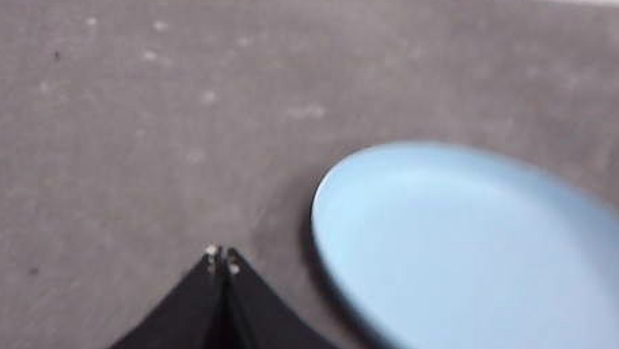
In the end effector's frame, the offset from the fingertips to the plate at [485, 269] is 6 inches to the right, 5 inches down and 7 inches forward.
